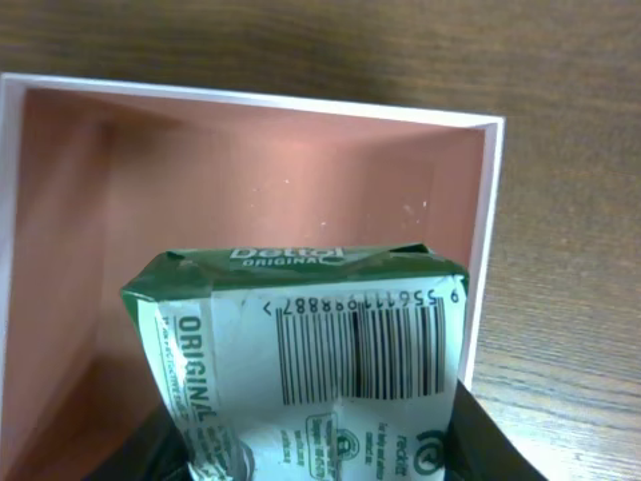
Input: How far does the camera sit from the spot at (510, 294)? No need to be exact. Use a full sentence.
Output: Along the camera's viewing axis, the spot at (510, 294) is 25 centimetres out.
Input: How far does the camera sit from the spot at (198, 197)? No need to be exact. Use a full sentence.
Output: Along the camera's viewing axis, the spot at (198, 197) is 25 centimetres out.
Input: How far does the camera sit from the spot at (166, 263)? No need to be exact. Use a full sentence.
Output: Along the camera's viewing axis, the spot at (166, 263) is 7 centimetres out.
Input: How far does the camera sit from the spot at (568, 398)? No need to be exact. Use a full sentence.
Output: Along the camera's viewing axis, the spot at (568, 398) is 26 centimetres out.
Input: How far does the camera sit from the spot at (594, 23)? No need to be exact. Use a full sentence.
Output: Along the camera's viewing axis, the spot at (594, 23) is 25 centimetres out.
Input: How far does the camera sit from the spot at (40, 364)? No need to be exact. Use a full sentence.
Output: Along the camera's viewing axis, the spot at (40, 364) is 20 centimetres out.
